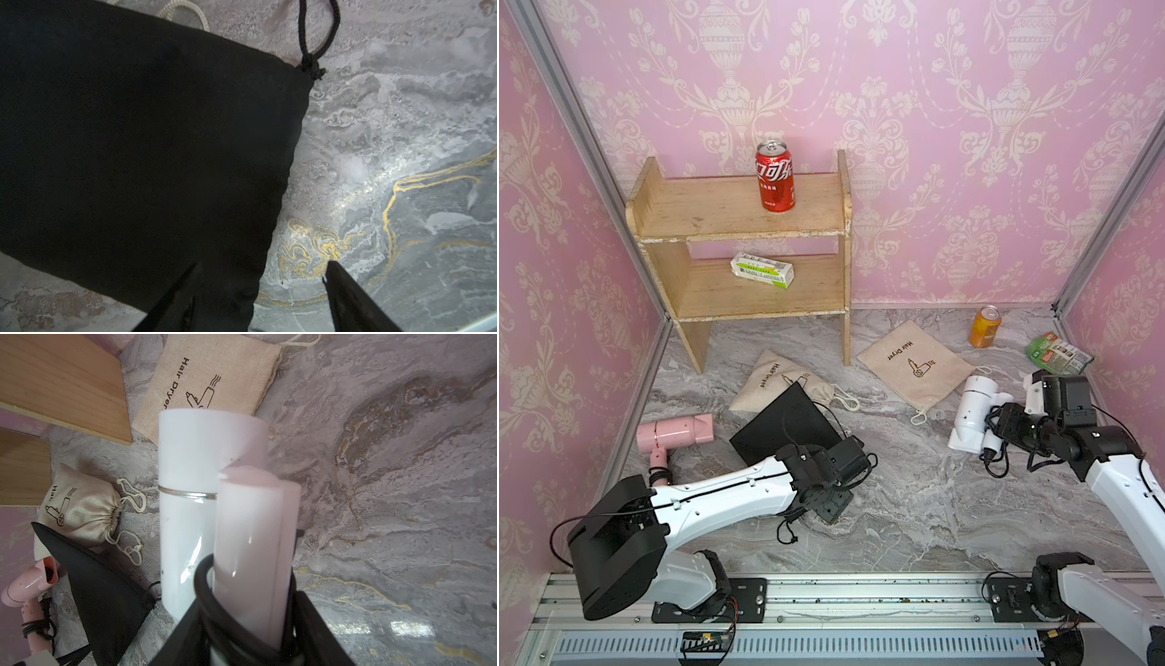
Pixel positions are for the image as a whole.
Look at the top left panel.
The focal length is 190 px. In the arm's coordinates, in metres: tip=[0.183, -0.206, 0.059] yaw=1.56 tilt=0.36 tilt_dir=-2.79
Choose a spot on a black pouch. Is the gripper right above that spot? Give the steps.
Black pouch: pixel (144, 145)
Spot straight below the gripper: (272, 232)
Offset right in the image ≈ -0.084 m
Offset up in the image ≈ 0.058 m
Image right, in the arm's axes = (cos(yaw), sin(yaw)) = (cos(1.56), sin(1.56)) = (0.011, 1.000)
Image up, in the arm's axes = (-sin(yaw), cos(yaw)) = (-1.000, 0.011)
Move = offset right × image right + offset up × image up = -0.084 × (0.011, 1.000) + 0.058 × (-1.000, 0.011) = (-0.059, -0.083) m
Target = tip + move = (0.183, -0.206) + (-0.059, -0.083) = (0.124, -0.289) m
Length of the move = √((-0.059)² + (-0.083)²) = 0.102 m
Lined up (within 0.02 m)? 0.102 ≥ 0.02, so no
